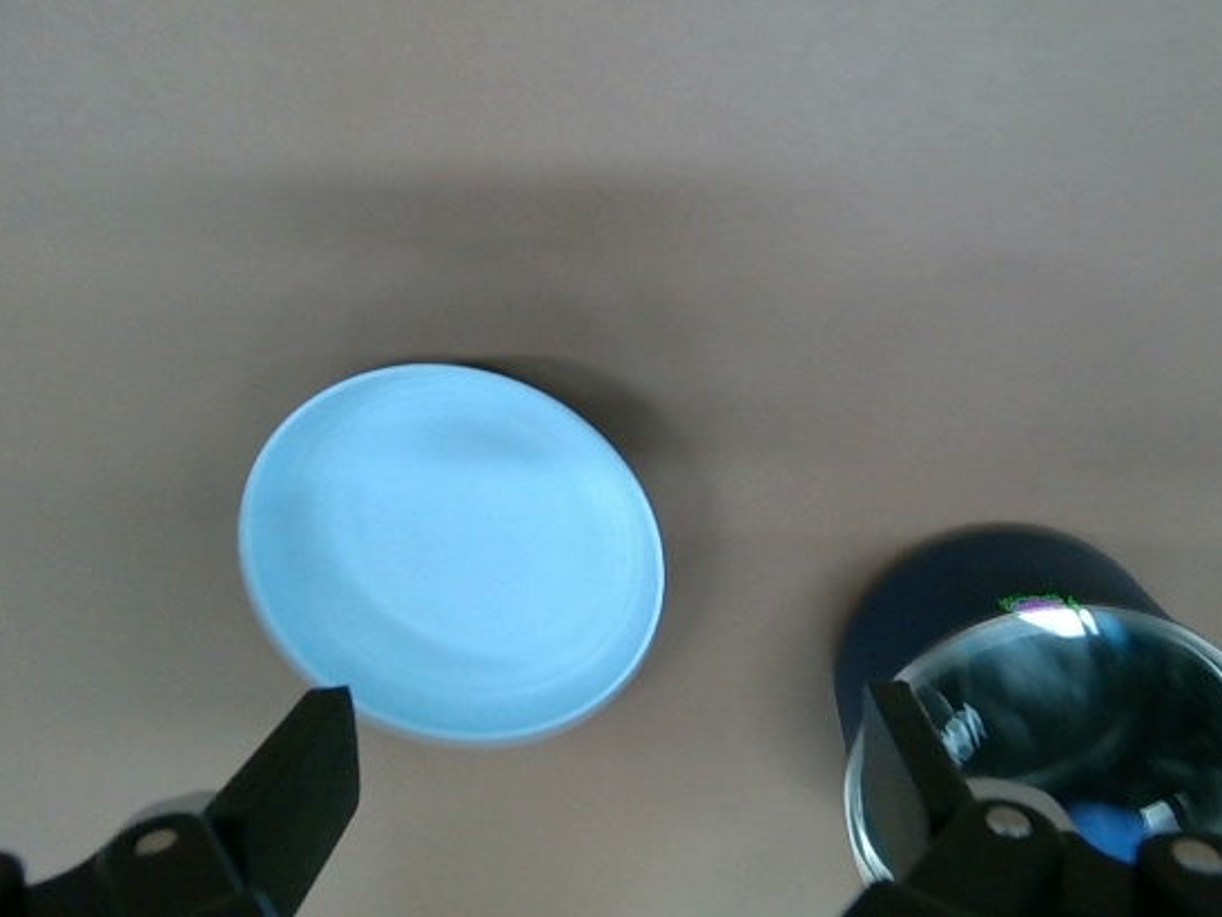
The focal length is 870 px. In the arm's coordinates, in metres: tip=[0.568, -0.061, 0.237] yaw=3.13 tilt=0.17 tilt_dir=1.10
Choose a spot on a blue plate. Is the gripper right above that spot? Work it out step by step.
Blue plate: at (451, 547)
Going straight down, the gripper lands at: (677, 376)
Offset right in the picture ≈ -0.112 m
Offset up in the picture ≈ -0.086 m
Picture right, in the arm's axes = (cos(yaw), sin(yaw)) = (cos(3.13), sin(3.13)) = (-1.000, 0.012)
Picture up, in the arm's axes = (-sin(yaw), cos(yaw)) = (-0.012, -1.000)
Move = offset right × picture right + offset up × picture up = -0.112 × (-1.000, 0.012) + (-0.086) × (-0.012, -1.000) = (0.113, 0.085) m
Goal = tip + move = (0.568, -0.061) + (0.113, 0.085) = (0.681, 0.024) m
Distance to move = √(0.113² + 0.085²) = 0.141 m
Lined up (within 0.02 m)? 0.141 ≥ 0.02, so no
